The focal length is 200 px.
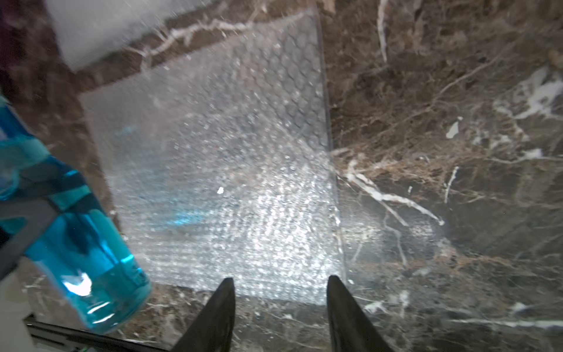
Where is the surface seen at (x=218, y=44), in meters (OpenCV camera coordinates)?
(-0.059, -0.115, 0.186)

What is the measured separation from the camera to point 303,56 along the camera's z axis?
16.5 cm

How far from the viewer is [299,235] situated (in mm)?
202

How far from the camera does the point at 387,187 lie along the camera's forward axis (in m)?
0.165

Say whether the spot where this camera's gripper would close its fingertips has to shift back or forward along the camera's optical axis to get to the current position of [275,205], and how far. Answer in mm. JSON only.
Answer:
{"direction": "forward", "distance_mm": 108}

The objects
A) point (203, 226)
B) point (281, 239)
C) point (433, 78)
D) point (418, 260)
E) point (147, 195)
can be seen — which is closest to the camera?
point (433, 78)

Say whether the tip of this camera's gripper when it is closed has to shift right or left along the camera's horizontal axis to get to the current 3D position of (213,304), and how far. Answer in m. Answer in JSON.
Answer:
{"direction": "left", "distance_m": 0.026}

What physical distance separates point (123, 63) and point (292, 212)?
9.89 inches

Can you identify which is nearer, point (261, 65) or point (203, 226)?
point (261, 65)

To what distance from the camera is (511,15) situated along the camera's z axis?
122mm

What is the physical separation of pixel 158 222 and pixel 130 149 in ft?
0.315

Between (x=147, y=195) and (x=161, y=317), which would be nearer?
(x=147, y=195)

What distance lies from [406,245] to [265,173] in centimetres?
14.0

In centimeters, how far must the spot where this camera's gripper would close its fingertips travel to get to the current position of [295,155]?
11.4

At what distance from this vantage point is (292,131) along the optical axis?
181mm

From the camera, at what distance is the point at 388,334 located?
0.194 m

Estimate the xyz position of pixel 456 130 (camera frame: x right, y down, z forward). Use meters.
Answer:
(0.128, -0.030, 0.143)

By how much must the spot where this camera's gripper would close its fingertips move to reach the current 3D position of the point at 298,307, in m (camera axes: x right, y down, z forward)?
(0.019, 0.089, 0.127)

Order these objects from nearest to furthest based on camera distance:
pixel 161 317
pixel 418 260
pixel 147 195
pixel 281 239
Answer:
pixel 418 260, pixel 281 239, pixel 147 195, pixel 161 317

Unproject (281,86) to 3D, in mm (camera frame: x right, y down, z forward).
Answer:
(1, -73, 176)

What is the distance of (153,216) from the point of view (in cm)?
26.7

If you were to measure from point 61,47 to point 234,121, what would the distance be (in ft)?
0.873

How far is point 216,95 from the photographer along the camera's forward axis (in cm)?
19.8

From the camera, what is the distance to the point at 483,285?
158 millimetres

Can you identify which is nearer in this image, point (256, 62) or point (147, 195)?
point (256, 62)

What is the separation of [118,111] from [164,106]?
7.8 cm

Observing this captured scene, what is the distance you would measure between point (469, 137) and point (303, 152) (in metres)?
0.122
